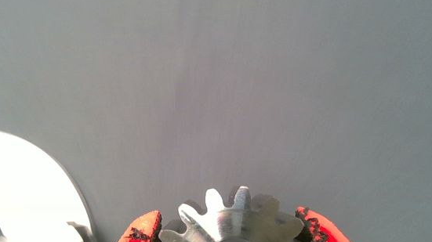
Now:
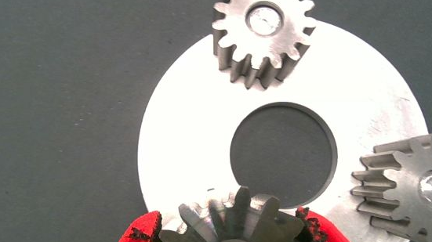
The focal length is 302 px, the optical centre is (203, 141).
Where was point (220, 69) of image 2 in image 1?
out of view
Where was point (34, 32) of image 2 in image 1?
out of view
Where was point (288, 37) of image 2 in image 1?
out of view
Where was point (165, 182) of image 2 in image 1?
out of view
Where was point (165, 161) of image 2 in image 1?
out of view
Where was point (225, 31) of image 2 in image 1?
out of view
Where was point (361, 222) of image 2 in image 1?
out of view
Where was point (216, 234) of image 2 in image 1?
moved
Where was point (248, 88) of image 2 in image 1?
out of view
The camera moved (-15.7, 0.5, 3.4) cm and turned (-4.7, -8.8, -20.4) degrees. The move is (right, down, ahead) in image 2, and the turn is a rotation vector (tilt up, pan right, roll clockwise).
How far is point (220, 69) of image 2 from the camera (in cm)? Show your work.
Same point in image 1: out of view, so can't triangulate
Estimated depth ≈ 14.8 cm
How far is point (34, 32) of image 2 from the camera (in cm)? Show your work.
Same point in image 1: out of view, so can't triangulate
Estimated depth ≈ 15.5 cm
